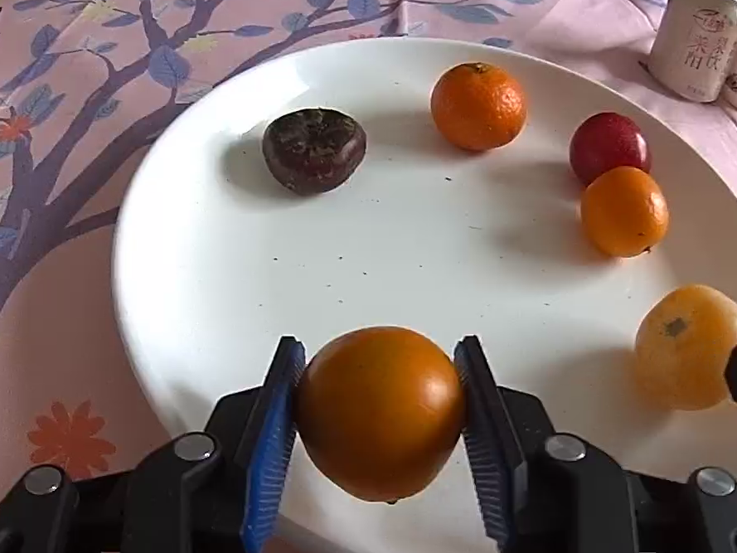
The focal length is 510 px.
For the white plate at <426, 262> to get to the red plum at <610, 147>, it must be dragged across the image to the right.
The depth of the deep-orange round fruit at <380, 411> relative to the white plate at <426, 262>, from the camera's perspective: closer.
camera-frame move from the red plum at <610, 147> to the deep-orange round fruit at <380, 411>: 102 millimeters left, 69 millimeters down and 113 millimeters back
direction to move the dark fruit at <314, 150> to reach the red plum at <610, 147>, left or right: right
